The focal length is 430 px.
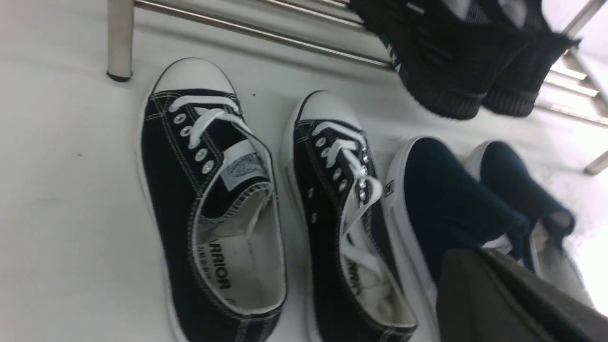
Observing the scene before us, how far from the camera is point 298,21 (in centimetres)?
54.4

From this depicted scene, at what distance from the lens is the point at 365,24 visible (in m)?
0.510

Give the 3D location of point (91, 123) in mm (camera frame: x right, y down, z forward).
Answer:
(-188, -46, 379)

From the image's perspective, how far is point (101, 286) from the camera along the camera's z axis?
0.298m

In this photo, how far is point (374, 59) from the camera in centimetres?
55.3

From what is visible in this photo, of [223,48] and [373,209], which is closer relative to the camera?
[373,209]

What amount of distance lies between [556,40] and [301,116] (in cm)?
29.9

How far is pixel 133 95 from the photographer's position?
0.416 meters

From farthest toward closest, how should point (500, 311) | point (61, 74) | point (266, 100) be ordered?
1. point (266, 100)
2. point (61, 74)
3. point (500, 311)

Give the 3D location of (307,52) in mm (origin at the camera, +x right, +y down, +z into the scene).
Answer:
(2, -166, 573)

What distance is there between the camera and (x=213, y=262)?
0.301m

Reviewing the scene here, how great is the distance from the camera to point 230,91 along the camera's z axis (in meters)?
0.386

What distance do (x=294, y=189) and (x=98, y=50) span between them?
0.250 metres

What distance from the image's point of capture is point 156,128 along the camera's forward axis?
1.136 feet

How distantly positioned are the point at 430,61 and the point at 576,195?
1.024 ft

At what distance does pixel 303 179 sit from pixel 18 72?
0.893 ft

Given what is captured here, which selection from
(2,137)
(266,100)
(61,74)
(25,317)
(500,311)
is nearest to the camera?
(500,311)

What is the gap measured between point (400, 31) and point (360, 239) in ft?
0.897

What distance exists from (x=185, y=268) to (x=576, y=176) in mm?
597

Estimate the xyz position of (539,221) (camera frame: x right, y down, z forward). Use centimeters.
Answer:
(24.2, 4.7, 44.7)

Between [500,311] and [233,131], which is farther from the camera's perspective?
[233,131]

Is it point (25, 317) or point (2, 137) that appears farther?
point (2, 137)

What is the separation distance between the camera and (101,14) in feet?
1.555
